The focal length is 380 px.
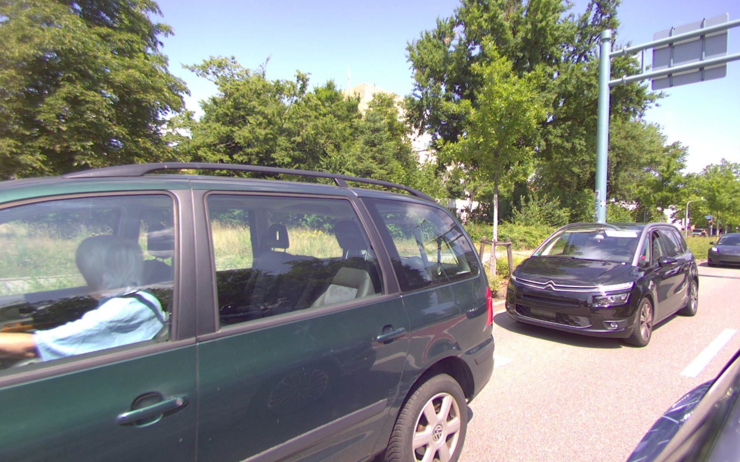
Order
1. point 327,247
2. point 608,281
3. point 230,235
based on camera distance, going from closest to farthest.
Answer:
point 230,235, point 327,247, point 608,281

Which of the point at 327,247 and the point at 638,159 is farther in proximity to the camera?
the point at 638,159

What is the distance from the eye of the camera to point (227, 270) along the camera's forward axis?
9.73 feet

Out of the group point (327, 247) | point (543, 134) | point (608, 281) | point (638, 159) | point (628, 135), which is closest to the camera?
point (327, 247)

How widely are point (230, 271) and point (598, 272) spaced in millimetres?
4578

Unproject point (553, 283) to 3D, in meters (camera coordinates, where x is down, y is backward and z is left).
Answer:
(0.68, -5.16, -2.45)

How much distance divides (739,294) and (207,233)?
12.0m

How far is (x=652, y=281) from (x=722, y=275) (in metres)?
10.9

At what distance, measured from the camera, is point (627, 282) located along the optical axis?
490cm

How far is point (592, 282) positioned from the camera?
4.91 m

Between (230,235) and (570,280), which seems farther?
(570,280)

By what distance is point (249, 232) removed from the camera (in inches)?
65.5

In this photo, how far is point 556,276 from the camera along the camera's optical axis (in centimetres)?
519

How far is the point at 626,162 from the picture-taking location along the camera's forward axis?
3931 cm

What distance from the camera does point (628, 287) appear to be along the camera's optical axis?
4778 millimetres

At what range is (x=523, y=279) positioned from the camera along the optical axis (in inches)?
220

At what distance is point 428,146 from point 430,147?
5 centimetres

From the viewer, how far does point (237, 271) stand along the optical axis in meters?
3.09

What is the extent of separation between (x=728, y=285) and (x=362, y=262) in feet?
38.5

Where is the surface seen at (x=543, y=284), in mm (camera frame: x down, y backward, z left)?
(712, -5297, -2367)

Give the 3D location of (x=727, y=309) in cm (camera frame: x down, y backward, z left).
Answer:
(142, -730, -669)

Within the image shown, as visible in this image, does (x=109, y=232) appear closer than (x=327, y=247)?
Yes

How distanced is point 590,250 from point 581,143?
1894 centimetres
